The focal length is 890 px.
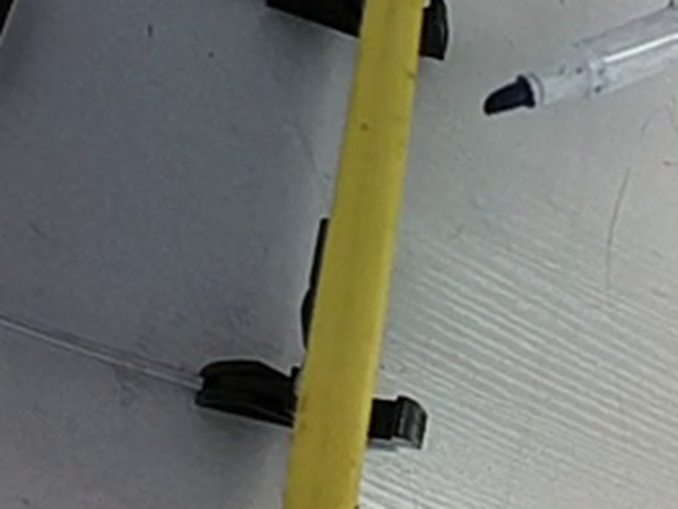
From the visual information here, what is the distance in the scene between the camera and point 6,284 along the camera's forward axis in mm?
269

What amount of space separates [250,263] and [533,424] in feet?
0.395

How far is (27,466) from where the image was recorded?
10.06 inches

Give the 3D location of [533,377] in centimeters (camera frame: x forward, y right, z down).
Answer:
(32.8, 7.3, 4.8)

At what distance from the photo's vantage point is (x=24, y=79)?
0.952ft

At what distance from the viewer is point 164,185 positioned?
0.981 ft

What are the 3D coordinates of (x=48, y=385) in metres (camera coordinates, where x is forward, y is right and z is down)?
(0.265, -0.090, 0.043)

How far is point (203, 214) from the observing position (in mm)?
301

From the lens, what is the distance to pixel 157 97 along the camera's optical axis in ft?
1.007

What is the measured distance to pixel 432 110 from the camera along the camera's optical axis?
0.348 meters

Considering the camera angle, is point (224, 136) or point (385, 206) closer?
point (385, 206)

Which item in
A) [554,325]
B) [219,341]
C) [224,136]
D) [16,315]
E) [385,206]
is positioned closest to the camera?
[385,206]

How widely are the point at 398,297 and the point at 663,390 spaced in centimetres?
12.4

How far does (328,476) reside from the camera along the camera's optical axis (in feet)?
0.230

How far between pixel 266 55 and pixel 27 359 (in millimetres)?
145

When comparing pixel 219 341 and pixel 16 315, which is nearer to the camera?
pixel 16 315

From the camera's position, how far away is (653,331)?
0.356m

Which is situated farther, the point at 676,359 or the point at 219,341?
the point at 676,359

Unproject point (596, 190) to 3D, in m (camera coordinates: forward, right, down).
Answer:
(0.367, 0.110, -0.025)

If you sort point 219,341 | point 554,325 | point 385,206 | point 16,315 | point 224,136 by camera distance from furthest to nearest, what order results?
point 554,325, point 224,136, point 219,341, point 16,315, point 385,206

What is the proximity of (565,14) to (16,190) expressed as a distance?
0.258 meters

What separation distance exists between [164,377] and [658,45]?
203mm
